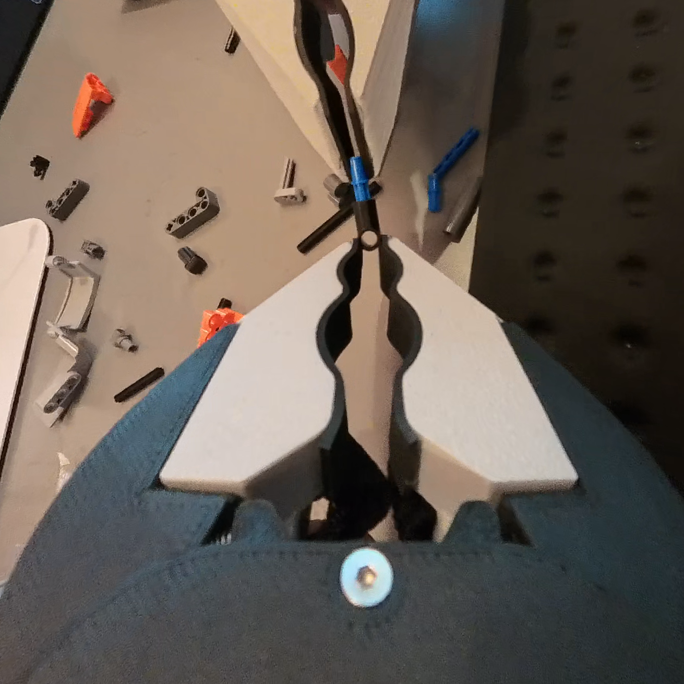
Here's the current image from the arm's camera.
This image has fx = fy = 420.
pixel (593, 28) depth value (m): 0.125
spatial distance pixel (307, 666) to pixel (585, 533) (m): 0.039
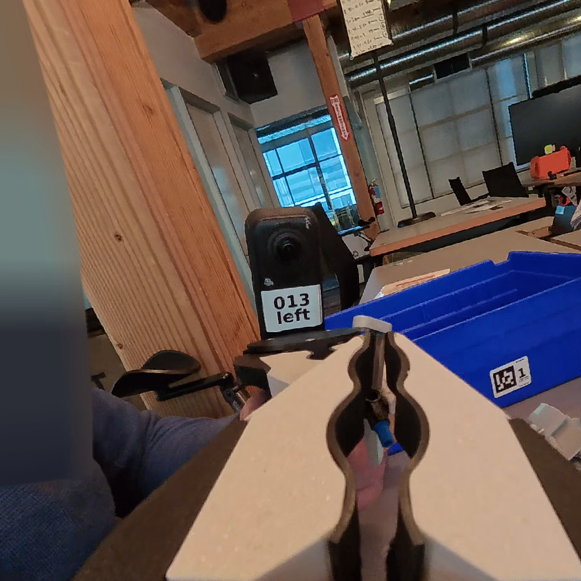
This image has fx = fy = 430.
pixel (415, 352) depth value (m): 0.113
spatial distance pixel (531, 420) to pixel (215, 100) (m): 5.440
